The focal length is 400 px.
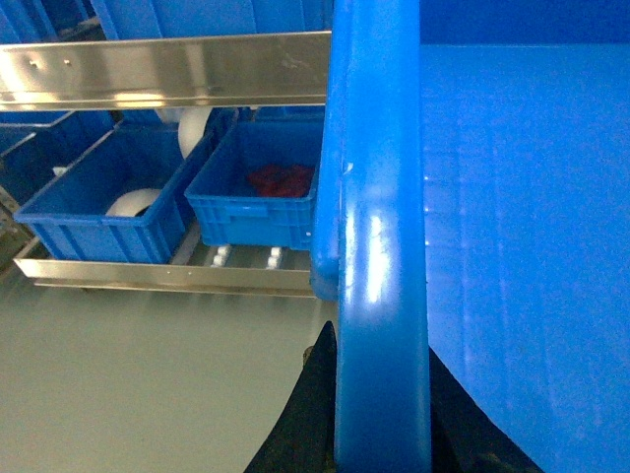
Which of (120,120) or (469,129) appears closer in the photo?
(469,129)

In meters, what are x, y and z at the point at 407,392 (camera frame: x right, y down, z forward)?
(0.013, 0.024, 0.064)

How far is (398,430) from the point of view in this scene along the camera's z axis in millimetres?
62

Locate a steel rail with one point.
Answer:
(168, 69)

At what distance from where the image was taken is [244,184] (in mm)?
1276

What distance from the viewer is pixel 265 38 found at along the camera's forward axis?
51.8 cm

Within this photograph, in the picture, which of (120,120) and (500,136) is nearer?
(500,136)

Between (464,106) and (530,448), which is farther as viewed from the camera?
(464,106)

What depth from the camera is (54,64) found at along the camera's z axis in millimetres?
583

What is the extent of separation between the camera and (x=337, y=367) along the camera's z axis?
79mm

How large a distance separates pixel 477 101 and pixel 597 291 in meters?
0.141

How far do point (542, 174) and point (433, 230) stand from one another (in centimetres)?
8.0

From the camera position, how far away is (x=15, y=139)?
1.307 meters

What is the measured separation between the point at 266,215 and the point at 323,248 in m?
0.906

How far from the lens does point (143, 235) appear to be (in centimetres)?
95.9

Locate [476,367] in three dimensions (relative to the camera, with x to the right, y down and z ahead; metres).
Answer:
(0.080, 0.064, 0.207)

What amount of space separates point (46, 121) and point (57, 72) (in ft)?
3.660

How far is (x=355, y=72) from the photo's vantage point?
0.280 feet
